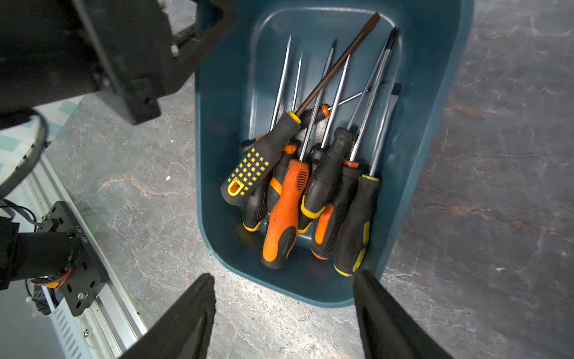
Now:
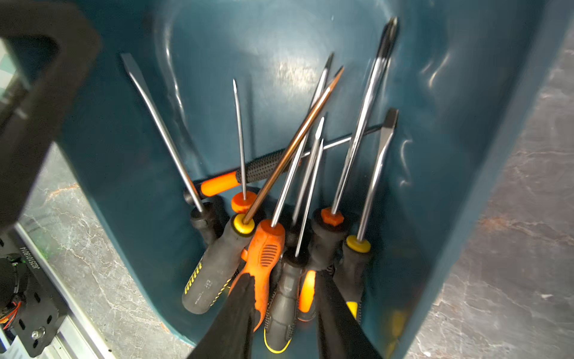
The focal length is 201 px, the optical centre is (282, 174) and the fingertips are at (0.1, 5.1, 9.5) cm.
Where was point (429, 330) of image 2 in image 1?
[404, 296]
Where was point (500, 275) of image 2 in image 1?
[462, 251]
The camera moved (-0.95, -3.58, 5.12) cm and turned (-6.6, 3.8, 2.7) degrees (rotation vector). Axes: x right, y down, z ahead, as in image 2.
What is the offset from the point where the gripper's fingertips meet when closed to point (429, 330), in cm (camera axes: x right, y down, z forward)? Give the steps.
Match in image 1: (404, 296)
Lens distortion: small
Without the rotation = (404, 296) rotated by (6.6, -3.8, -2.7) degrees = (385, 258)
Disparity in y = 258 − 330 = -72 px
Pixels from centre = 258 − 174 = 84 px
Depth = (focal length × move down − pixels from centre × move ahead) ÷ disparity = (201 × (-3.58) − 84 × 5.12) ÷ (-72) = (-719.58 − 430.08) ÷ (-72) = -1149.66 ÷ (-72) = 16.0 cm
Right of the camera ≈ 11.7 cm
Down from the camera ≈ 11.6 cm
From the fingertips = (right, down, depth) − fingertips = (11.7, 11.6, 16.0) − (0.1, 5.1, 9.5) = (11.6, 6.5, 6.5) cm
Between the fingers? no
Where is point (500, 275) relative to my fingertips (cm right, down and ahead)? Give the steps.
Match in image 1: (462, 251)
Lens distortion: small
Without the rotation = (462, 251) rotated by (6.6, -3.8, -2.7) degrees = (437, 215)
Disparity in x = 437 − 500 = -63 px
Pixels from centre = 437 − 282 = 155 px
Depth = (focal length × move right − pixels from centre × move ahead) ÷ disparity = (201 × (-0.95) − 155 × 5.12) ÷ (-63) = (-190.95 − 793.6) ÷ (-63) = -984.55 ÷ (-63) = 15.6 cm
Right of the camera ≈ 17.0 cm
Down from the camera ≈ 7.4 cm
From the fingertips = (right, down, depth) − fingertips = (17.0, 7.4, 15.6) − (0.1, 5.1, 9.5) = (16.9, 2.3, 6.1) cm
Between the fingers? no
